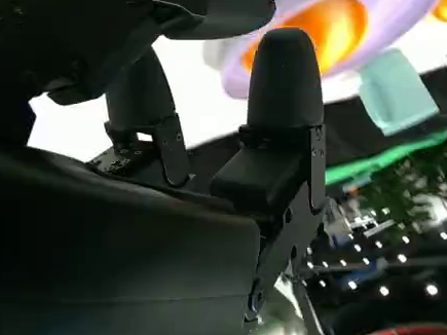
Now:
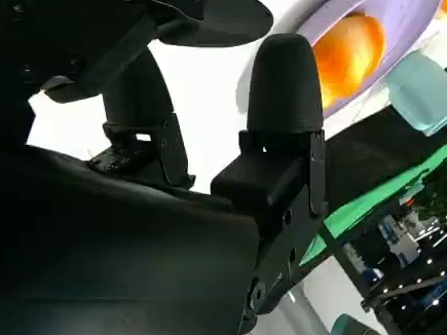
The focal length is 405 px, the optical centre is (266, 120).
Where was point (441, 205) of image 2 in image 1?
[382, 199]
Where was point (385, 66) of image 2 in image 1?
[362, 56]
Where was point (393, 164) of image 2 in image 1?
[346, 152]
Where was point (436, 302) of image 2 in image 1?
[353, 285]
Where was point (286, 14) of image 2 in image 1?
out of view
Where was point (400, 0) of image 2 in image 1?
out of view
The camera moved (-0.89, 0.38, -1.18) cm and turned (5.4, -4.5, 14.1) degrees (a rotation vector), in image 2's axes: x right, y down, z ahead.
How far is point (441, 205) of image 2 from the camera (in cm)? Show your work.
In image 1: (382, 199)
Lens distortion: small
Without the rotation = (382, 199) rotated by (-5.4, 4.5, -14.1) degrees = (441, 205)
Disparity in x = 441 − 441 = 0 px, too small to triangulate
Depth by eye ≈ 429.6 cm
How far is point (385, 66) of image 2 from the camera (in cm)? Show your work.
In image 1: (362, 56)
Lens distortion: small
Without the rotation = (362, 56) rotated by (-5.4, 4.5, -14.1) degrees = (380, 68)
Disparity in x = 380 − 385 = -5 px, too small to triangulate
Depth by eye ≈ 42.4 cm
